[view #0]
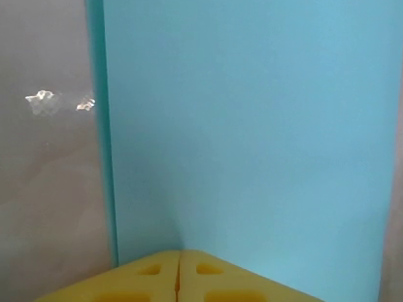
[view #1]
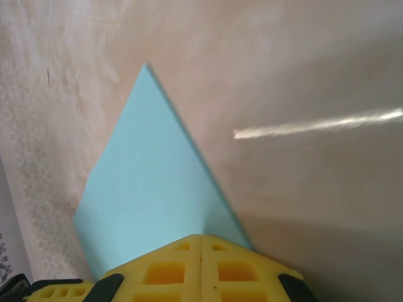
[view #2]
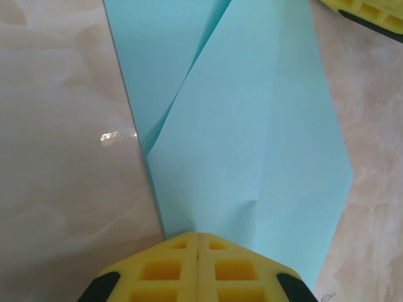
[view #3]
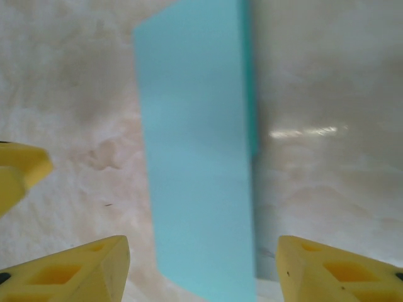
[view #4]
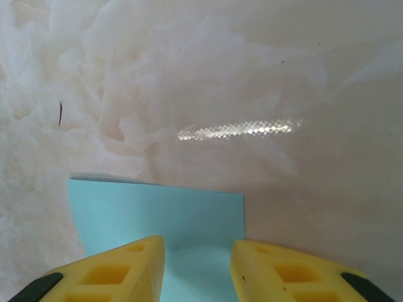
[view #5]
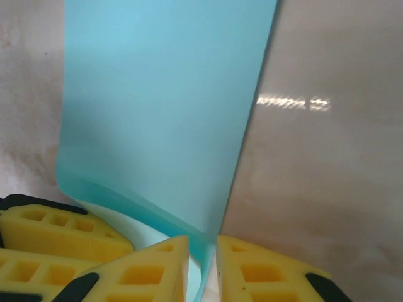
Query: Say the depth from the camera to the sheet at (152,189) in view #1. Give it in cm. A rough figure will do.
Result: 12 cm
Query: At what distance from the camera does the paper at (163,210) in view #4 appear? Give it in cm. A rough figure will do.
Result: 10 cm
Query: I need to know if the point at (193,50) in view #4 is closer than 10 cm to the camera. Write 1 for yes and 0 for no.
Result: 1
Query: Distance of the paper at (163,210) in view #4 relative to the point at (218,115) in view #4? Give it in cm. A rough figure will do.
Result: 5 cm
